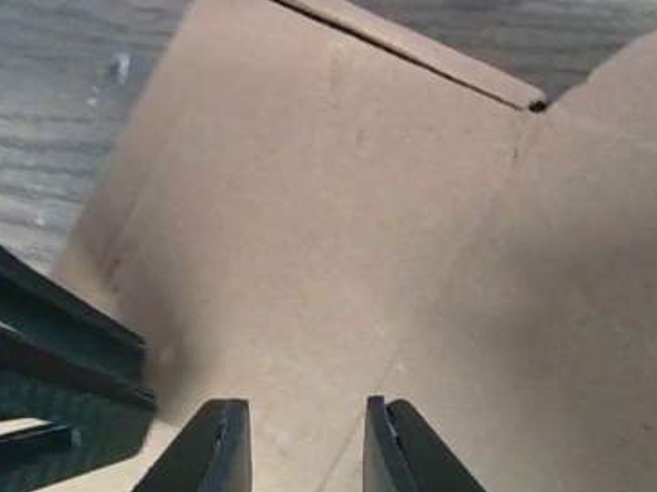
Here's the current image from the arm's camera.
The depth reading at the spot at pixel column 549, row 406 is 12.7 centimetres.
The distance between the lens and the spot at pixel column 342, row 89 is 15.2 centimetres.
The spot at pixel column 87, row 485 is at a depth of 16.6 centimetres.
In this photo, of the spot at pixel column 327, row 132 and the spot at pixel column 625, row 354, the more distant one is the spot at pixel column 327, row 132.
